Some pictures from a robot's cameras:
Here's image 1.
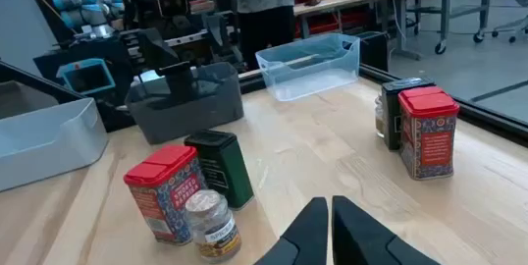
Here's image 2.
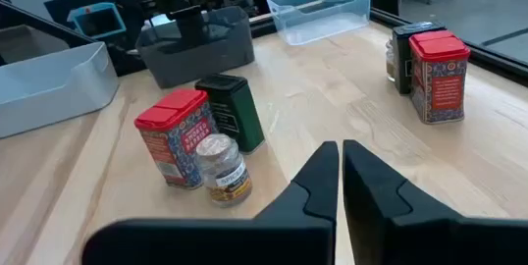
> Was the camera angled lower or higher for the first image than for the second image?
Higher.
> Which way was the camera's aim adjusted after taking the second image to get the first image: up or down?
Up.
